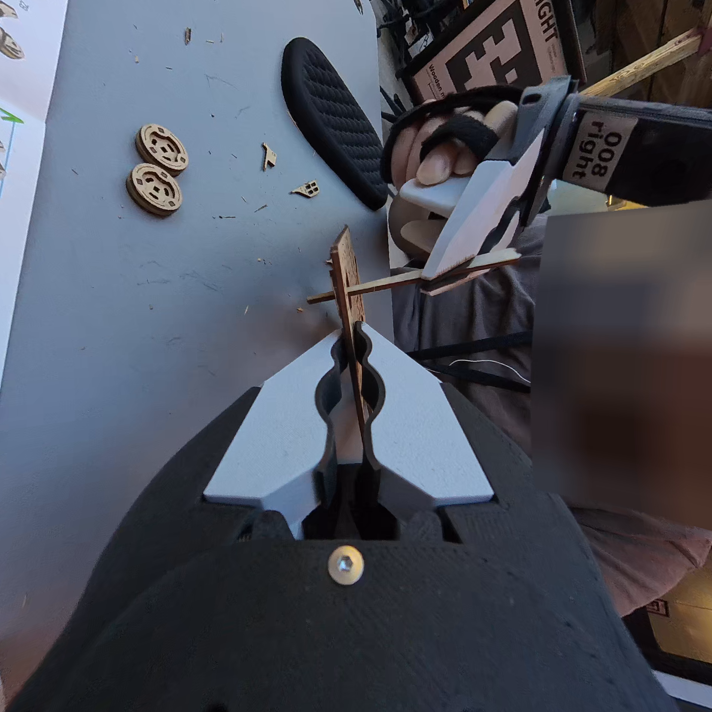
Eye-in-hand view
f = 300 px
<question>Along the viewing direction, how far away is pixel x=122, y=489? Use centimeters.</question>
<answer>The depth is 14.2 cm.</answer>
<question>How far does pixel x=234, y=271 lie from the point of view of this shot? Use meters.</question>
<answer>I'd estimate 0.213 m.</answer>
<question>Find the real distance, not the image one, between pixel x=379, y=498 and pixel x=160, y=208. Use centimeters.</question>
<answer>The distance is about 19.2 cm.</answer>
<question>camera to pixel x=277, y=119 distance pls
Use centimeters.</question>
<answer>It's roughly 28.2 cm from the lens.</answer>
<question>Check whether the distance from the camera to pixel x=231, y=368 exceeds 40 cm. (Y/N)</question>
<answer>N</answer>
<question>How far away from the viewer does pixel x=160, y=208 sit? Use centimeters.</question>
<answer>About 17.1 cm.</answer>
